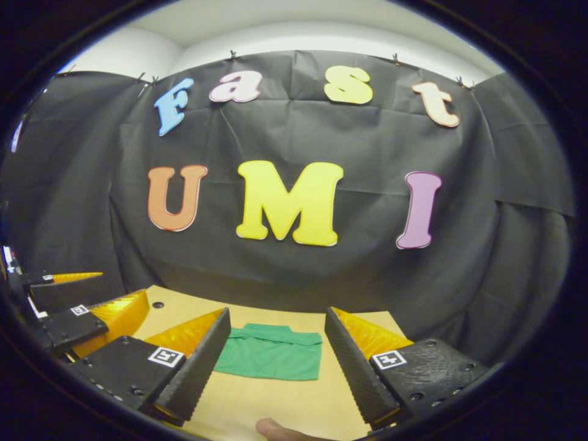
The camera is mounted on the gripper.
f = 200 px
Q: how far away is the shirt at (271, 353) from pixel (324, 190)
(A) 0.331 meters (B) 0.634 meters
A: B
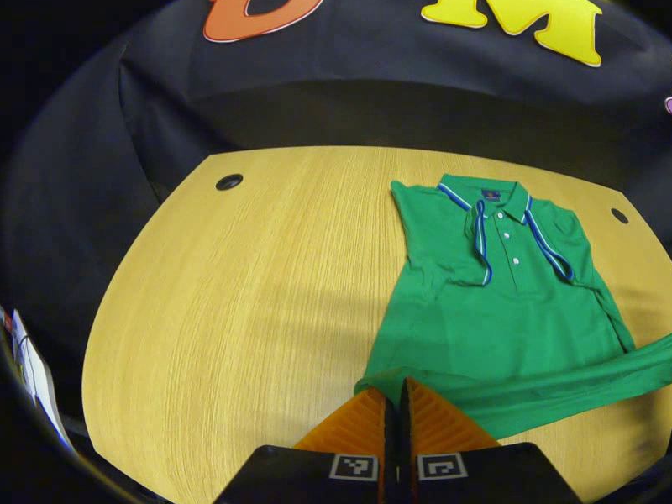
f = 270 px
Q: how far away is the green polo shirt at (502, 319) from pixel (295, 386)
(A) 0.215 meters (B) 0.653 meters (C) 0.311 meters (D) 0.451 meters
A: A
